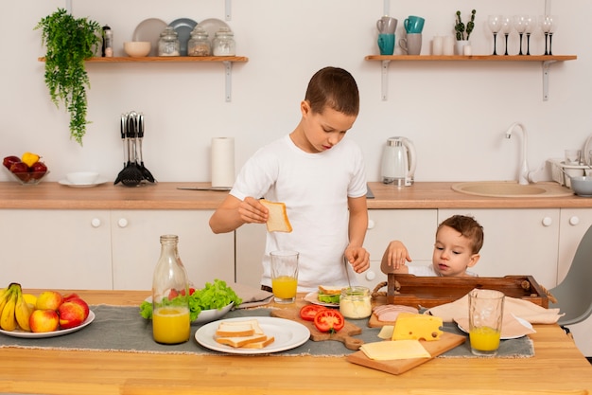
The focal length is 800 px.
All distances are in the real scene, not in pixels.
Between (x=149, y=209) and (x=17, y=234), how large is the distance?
612 mm

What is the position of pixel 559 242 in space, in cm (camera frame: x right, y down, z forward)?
(117, 20, 354)

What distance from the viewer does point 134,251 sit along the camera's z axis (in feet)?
11.6

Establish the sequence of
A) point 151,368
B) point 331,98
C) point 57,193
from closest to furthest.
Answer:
point 151,368
point 331,98
point 57,193

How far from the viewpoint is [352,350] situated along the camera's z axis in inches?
68.5

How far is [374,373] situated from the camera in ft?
5.28

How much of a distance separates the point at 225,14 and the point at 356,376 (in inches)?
106

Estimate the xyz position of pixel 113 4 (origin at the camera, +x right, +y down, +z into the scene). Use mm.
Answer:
(-909, -958, 3949)

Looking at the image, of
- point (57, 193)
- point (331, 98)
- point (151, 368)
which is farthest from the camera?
point (57, 193)

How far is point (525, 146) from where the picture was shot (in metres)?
3.94

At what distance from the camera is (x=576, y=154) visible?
13.0 ft

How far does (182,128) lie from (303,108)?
1.75 m

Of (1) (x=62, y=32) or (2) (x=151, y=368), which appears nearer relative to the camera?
(2) (x=151, y=368)

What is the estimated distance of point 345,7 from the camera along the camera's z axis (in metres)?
3.93

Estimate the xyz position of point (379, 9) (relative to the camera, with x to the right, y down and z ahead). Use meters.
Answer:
(0.41, -0.93, 3.93)

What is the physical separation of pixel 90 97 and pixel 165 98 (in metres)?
0.38

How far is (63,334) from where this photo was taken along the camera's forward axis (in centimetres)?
185

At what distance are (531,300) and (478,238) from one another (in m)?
0.43

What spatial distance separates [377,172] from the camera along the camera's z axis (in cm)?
404

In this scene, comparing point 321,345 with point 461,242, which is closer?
point 321,345

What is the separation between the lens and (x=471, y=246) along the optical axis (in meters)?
2.41

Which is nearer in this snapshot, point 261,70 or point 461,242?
point 461,242

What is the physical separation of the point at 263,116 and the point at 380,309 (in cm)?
217
